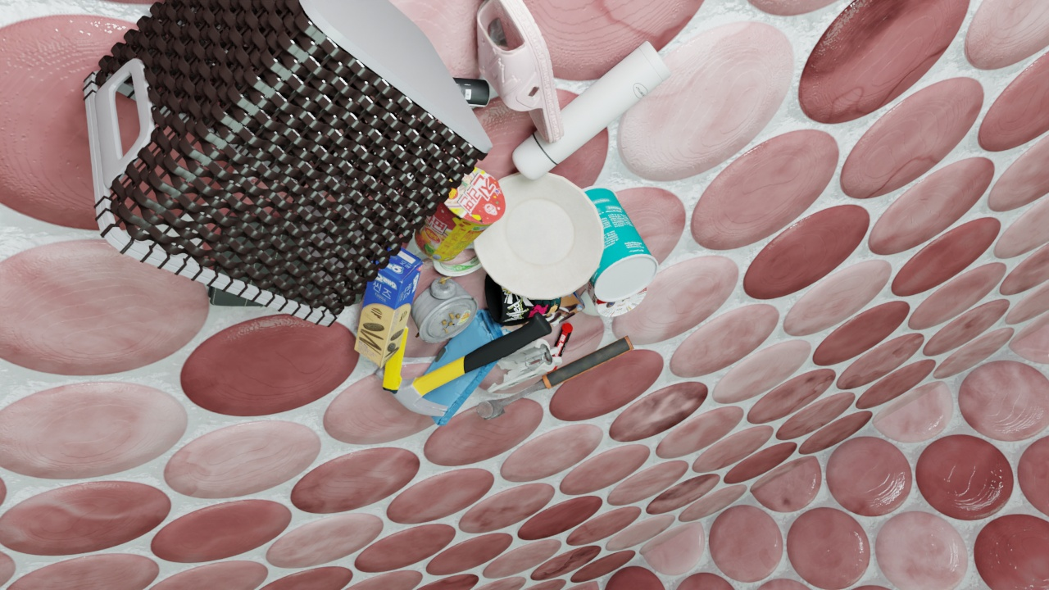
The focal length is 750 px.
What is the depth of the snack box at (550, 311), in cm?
129.7
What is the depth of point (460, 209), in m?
0.947
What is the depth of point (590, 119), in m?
0.933
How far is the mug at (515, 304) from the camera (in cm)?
120.2
